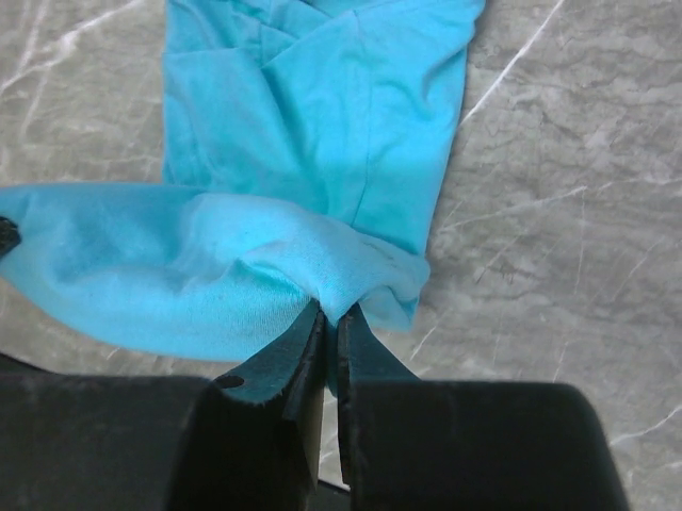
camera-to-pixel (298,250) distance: 14.1 centimetres
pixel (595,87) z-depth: 24.7 centimetres
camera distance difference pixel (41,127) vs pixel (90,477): 28.3 centimetres
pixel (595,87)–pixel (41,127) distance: 38.5 centimetres
